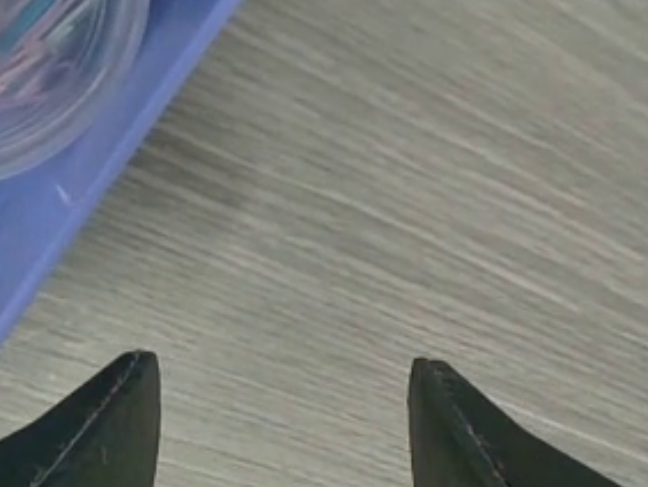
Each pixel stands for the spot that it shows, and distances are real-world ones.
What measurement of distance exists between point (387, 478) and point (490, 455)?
0.149 meters

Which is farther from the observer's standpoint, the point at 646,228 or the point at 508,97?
the point at 646,228

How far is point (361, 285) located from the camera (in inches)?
8.73

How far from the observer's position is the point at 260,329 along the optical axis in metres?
0.215

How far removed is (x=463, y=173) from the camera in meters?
0.223

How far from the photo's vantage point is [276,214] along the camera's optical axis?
0.208 m

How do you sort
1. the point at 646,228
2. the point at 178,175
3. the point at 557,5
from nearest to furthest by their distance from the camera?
the point at 178,175 → the point at 557,5 → the point at 646,228

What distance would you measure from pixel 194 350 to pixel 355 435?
5.1cm

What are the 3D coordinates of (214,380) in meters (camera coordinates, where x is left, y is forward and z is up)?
(0.026, 0.215, -0.033)

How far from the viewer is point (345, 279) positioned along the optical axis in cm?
22.0

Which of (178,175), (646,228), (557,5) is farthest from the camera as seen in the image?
(646,228)

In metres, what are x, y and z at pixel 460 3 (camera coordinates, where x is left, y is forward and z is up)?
(-0.031, 0.210, 0.055)

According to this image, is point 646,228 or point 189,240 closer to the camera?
point 189,240

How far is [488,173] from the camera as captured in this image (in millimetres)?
226

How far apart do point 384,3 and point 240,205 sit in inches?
2.19

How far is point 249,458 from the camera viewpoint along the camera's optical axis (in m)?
0.224

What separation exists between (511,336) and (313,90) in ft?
0.291

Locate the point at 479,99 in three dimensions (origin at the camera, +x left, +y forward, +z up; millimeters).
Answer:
(-37, 219, 35)

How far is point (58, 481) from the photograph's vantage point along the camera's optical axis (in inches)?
3.47

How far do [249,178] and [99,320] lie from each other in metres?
0.046

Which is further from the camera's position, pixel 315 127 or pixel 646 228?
pixel 646 228

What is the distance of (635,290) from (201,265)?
0.126 m

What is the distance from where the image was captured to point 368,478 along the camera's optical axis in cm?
23.9
